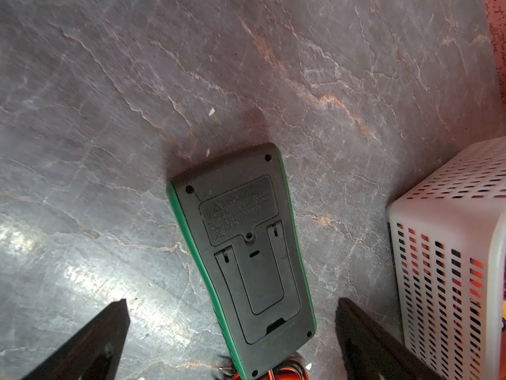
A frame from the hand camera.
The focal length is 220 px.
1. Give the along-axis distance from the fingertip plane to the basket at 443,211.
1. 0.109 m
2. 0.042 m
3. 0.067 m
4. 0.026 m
1
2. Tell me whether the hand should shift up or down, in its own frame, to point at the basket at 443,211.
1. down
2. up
1
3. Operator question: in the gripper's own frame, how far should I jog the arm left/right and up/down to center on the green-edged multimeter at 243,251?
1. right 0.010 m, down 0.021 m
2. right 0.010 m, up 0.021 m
1
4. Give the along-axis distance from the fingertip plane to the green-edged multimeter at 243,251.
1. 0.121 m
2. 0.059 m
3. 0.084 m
2
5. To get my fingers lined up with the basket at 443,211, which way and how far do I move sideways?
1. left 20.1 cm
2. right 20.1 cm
2
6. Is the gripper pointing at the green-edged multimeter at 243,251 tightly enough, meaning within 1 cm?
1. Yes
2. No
2
